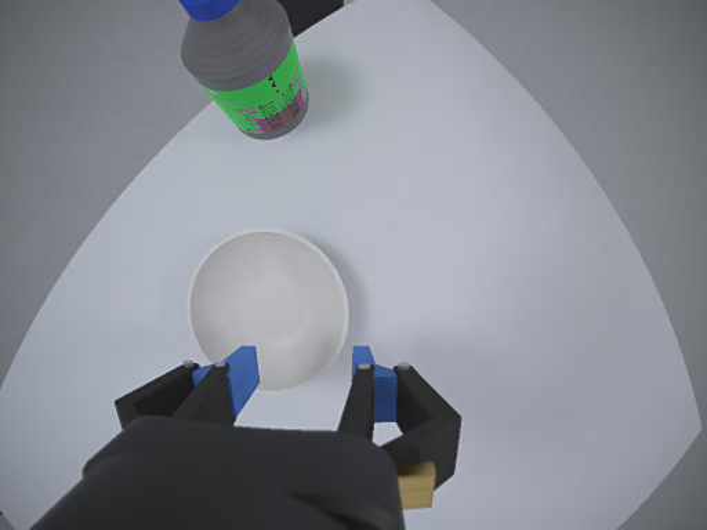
### For the bowl at 269,307 and the point at 510,43, which is farther from the camera?
A) the bowl at 269,307 B) the point at 510,43
B

### Is the point at 666,122 less than 0.58 meters out from the lens?
A) Yes B) No
B

### Can you tell how far the bottle at 246,64 is from the camera?
A) 0.076 meters B) 0.150 meters
B

### Which has more distance from the camera: the point at 318,400 or the point at 108,44?
A) the point at 108,44 B) the point at 318,400
A

### Camera distance of the point at 76,57?
A) 0.950 meters B) 0.514 meters
A

### From the camera's point of view, which is nearer: the point at 60,244 or the point at 570,233?
A) the point at 60,244 B) the point at 570,233
B

